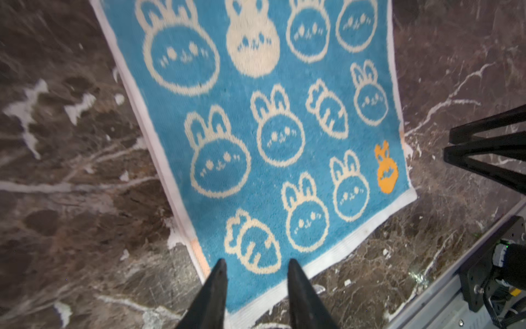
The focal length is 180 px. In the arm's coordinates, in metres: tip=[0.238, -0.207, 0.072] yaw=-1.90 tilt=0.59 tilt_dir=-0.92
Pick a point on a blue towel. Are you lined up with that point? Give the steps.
Blue towel: at (262, 87)
Going straight down, the gripper lands at: (227, 230)
Gap right in the picture: about 0.030 m
Gap up in the picture: about 0.114 m
Picture right, in the arm's axes = (cos(yaw), sin(yaw)) = (cos(-1.90), sin(-1.90)) = (-0.323, -0.946)
Picture up, in the arm's axes = (-sin(yaw), cos(yaw)) = (0.946, -0.323)
Move = gap right * picture right + gap up * picture up = 0.030 * (-0.323, -0.946) + 0.114 * (0.946, -0.323) = (0.098, -0.065) m
Target = tip + move = (0.238, -0.207) + (0.098, -0.065) = (0.336, -0.272) m
Length of the move = sqrt(0.098^2 + (-0.065)^2) = 0.118 m
Lined up (within 0.02 m)? 0.118 >= 0.02, so no
